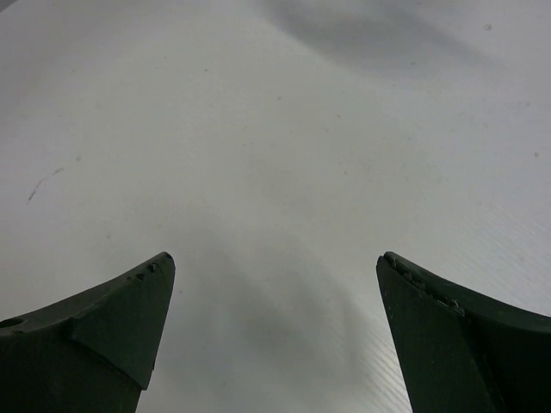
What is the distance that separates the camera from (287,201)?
0.282m

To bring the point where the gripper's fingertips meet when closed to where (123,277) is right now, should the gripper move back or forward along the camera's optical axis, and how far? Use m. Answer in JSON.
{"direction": "back", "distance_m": 0.036}

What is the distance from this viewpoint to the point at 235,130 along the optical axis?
314 mm

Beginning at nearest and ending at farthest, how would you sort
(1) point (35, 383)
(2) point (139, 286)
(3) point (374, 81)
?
(1) point (35, 383) < (2) point (139, 286) < (3) point (374, 81)

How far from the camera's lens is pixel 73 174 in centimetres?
31.8

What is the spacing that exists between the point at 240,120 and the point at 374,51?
14.7cm

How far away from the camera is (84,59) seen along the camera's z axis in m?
0.372

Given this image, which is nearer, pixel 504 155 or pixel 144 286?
pixel 144 286

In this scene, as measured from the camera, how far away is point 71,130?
0.339 metres

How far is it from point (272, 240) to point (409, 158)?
13.4 cm

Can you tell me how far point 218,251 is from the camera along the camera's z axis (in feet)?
0.898

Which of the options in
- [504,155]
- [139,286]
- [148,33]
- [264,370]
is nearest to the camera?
[139,286]

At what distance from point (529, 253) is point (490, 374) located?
8.78 inches

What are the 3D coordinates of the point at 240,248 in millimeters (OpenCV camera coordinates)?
(-30, 32, 272)

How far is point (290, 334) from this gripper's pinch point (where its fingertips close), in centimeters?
11.8

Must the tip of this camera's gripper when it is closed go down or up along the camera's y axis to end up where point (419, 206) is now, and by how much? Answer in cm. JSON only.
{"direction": "up", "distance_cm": 2.5}

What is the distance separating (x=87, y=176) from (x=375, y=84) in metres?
0.282

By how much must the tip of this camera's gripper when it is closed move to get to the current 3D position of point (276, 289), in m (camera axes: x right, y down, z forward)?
(0.001, 0.038, 0.109)

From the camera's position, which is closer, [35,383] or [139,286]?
[35,383]

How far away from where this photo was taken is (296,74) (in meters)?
0.328

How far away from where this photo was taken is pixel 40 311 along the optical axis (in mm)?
85

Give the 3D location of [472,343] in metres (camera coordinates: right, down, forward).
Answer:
(0.045, 0.031, 0.077)

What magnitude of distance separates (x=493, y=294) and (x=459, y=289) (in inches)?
6.94

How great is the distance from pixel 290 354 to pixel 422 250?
0.125 metres

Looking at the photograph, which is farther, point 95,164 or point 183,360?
point 95,164

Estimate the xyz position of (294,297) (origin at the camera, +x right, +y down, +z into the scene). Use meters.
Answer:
(0.013, 0.066, 0.254)

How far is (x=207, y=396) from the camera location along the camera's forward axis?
236mm
